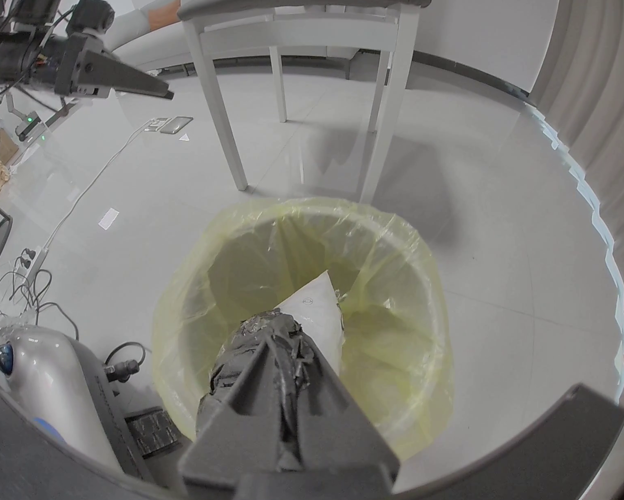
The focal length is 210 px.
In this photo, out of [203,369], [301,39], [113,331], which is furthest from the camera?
[113,331]

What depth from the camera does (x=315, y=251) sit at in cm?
24.3

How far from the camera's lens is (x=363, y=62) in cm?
110.7

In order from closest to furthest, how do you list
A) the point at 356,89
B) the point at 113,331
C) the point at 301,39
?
1. the point at 301,39
2. the point at 113,331
3. the point at 356,89

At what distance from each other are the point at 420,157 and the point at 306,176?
38.7 cm

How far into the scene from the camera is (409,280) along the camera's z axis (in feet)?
0.620

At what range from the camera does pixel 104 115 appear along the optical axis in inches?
37.37

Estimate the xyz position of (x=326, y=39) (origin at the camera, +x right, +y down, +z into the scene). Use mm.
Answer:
(29, -286, 210)

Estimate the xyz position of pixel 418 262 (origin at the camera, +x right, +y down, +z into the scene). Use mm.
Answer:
(97, 12, 184)

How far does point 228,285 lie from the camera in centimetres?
20.8

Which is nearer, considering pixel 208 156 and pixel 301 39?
pixel 301 39

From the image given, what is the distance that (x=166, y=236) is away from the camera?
0.475 meters

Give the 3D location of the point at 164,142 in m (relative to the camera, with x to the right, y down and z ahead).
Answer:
(-0.615, -0.441, 0.682)

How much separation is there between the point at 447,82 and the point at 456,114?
521mm

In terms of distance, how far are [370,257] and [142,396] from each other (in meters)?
0.501

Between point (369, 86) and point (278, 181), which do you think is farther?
point (369, 86)

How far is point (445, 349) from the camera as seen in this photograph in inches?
6.00

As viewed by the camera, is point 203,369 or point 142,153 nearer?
point 203,369

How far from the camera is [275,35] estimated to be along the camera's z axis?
0.210 m

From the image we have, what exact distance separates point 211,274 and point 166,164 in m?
0.686

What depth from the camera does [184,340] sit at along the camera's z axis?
5.90 inches

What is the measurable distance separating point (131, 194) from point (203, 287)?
0.667 meters

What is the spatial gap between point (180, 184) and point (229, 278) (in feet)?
1.749
